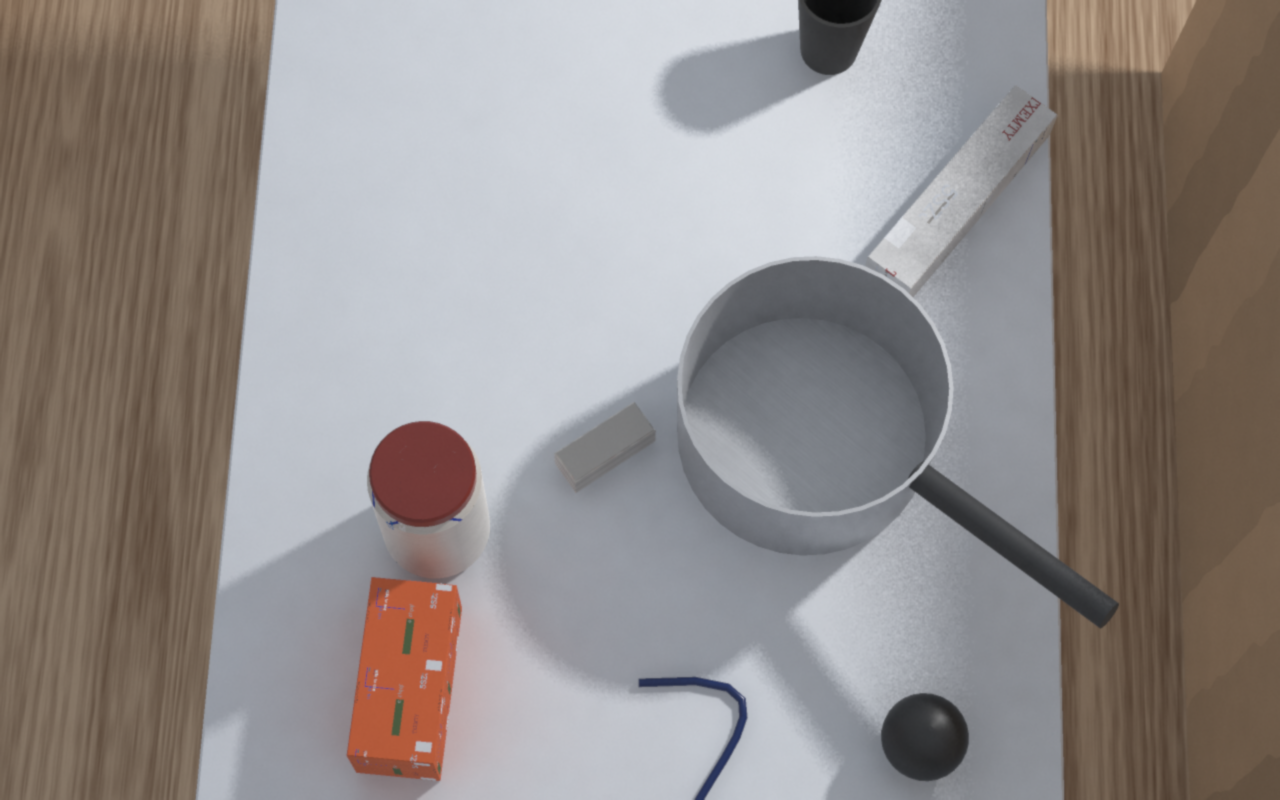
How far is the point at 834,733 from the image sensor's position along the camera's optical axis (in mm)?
1724

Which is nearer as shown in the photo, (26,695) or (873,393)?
(873,393)

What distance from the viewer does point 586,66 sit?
190.1 centimetres

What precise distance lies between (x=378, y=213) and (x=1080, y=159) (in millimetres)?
1122

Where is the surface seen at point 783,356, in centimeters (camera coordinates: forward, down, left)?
(181.7, -3.4, -11.1)

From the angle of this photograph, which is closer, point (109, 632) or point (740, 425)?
point (740, 425)

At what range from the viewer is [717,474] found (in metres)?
1.668

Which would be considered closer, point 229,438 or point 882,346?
point 882,346

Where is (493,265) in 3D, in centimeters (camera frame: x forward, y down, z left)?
(184.3, -10.6, 11.5)

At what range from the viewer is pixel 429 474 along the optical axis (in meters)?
1.633

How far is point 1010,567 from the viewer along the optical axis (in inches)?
69.59

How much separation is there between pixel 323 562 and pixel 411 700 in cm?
15.7

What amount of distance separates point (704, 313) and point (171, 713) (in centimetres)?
102.6

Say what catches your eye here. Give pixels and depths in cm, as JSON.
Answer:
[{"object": "jar", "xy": [429, 499], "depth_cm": 162.7}, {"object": "ball", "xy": [925, 737], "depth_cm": 166.1}]

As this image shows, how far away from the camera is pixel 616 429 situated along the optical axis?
1770mm

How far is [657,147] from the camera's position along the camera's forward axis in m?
1.878

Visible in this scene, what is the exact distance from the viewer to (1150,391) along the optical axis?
8.584ft

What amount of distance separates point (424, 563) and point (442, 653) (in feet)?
0.252
